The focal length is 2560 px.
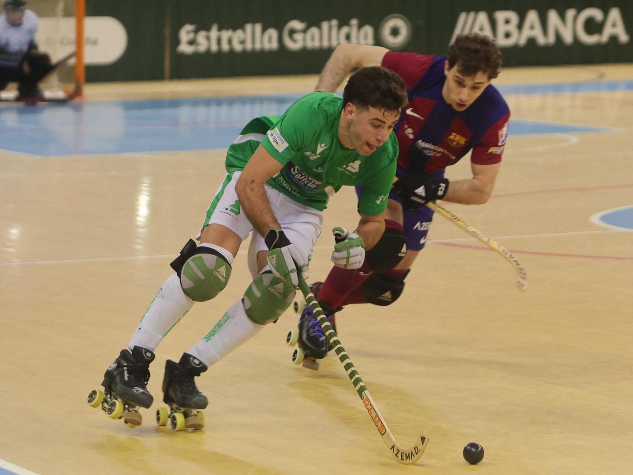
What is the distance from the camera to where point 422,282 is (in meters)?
16.6

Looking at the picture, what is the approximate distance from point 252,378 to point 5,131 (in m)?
20.6

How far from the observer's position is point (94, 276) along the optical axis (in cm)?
1644

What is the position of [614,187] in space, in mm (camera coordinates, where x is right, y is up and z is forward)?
(2816, 474, 24100)

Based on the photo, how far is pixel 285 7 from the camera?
46.9 m

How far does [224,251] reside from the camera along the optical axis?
35.4ft

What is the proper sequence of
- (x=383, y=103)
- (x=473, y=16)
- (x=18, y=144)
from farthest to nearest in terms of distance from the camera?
1. (x=473, y=16)
2. (x=18, y=144)
3. (x=383, y=103)

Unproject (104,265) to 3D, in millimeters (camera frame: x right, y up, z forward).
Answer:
(-1416, -190, 17092)

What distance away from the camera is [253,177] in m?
10.7

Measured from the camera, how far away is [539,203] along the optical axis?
73.7 feet

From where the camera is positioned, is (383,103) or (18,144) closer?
(383,103)

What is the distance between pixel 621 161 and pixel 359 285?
14148mm

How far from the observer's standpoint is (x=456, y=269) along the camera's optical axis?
17274mm

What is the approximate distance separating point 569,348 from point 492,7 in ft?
122

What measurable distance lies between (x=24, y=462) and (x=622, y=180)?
15.8m

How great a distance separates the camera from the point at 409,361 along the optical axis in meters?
13.0

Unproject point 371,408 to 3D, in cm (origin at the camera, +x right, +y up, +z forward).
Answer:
(22, -68, 1024)

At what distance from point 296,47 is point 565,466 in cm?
3806

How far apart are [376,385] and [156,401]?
1.21m

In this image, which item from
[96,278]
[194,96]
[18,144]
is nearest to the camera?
[96,278]

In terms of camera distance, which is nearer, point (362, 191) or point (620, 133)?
point (362, 191)

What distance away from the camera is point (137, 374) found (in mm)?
10555
